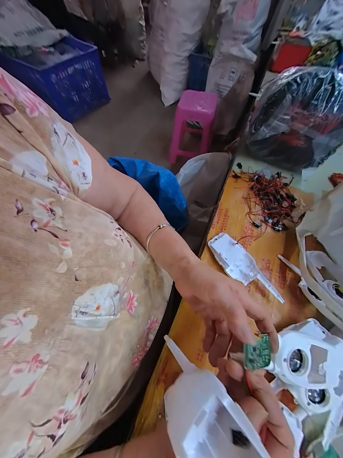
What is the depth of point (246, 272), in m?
0.300
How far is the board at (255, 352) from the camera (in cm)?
17.1
